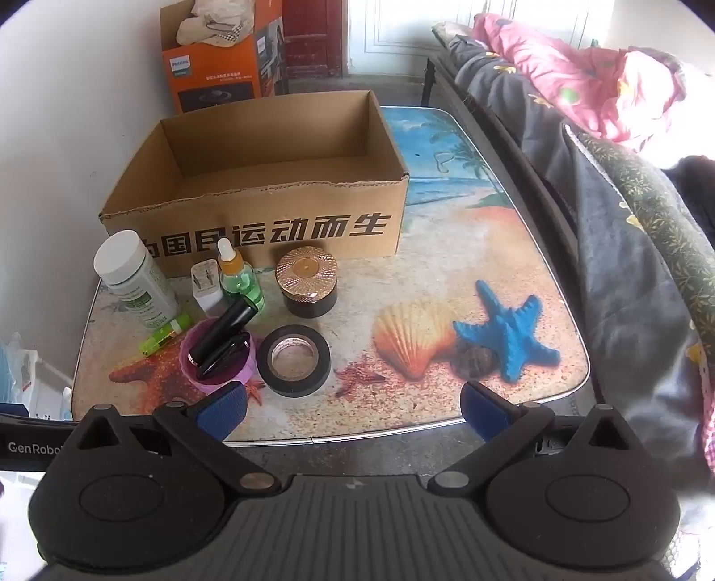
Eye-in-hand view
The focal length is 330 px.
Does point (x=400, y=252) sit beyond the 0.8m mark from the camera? no
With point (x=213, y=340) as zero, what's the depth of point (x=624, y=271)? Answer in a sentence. The distance from the camera to point (x=624, y=271) exceeds that to point (x=213, y=340) by 0.046m.
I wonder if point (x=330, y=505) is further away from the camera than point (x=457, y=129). no
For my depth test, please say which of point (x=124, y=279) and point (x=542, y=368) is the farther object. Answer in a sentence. As for point (x=124, y=279) and point (x=542, y=368), the farther away is point (x=542, y=368).
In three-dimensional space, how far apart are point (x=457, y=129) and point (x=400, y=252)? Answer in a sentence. distance from point (x=457, y=129) to point (x=400, y=252) is roughly 0.331m
